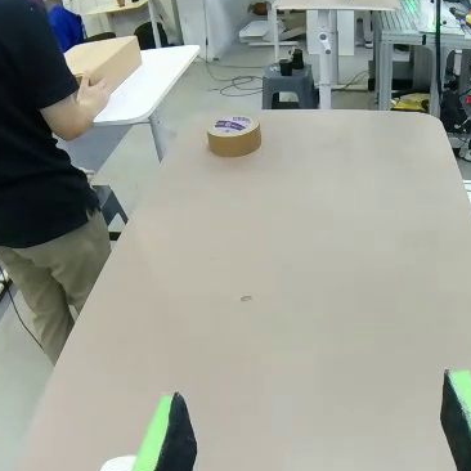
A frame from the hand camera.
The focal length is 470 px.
Determine whether the tape roll at (236, 134) is narrower than 8 in.
1: Yes 2: No
Answer: 1
If I'm looking through this camera, how far away is the box at (112, 58)?
1: 50.6 in 2: 26.0 in 3: 98.6 in
Answer: 1
Estimate the distance from the camera to the tape roll at (236, 134).
1: 35.3 in 2: 24.8 in
Answer: 1
What's the as-the-crow-flies distance from the box at (112, 58) to the tape roll at (236, 134)?
1: 26.6 in 2: 50.2 in
Answer: 1
